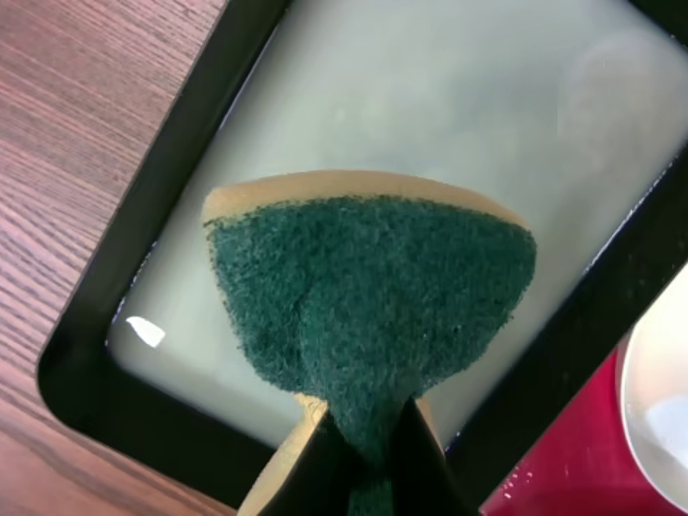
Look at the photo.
<question>Does the spot at pixel <369, 316> appear deeper in the image than the spot at pixel <562, 489>?</question>
<answer>No</answer>
<question>How much distance separates the camera from the spot at pixel <475, 469>, in millimetres? Answer in a sentence.</question>
<answer>Relative to the camera, the spot at pixel <475, 469> sits at a depth of 214 millimetres.</answer>
<question>What is the depth value of the spot at pixel <552, 337>, in millimetres? Answer in a sentence.</question>
<answer>The distance between the lens and the spot at pixel <552, 337> is 208 millimetres.</answer>
<question>Tell me how much more distant the spot at pixel <0, 123> is than the spot at pixel <662, 258>. (in millimetres) Answer in a sentence.</question>
<answer>The depth of the spot at pixel <0, 123> exceeds that of the spot at pixel <662, 258> by 30 millimetres.</answer>
<question>What is the distance between the camera and the spot at pixel <89, 209>, in millimetres? Answer in a sentence.</question>
<answer>The spot at pixel <89, 209> appears at a camera distance of 214 millimetres.</answer>
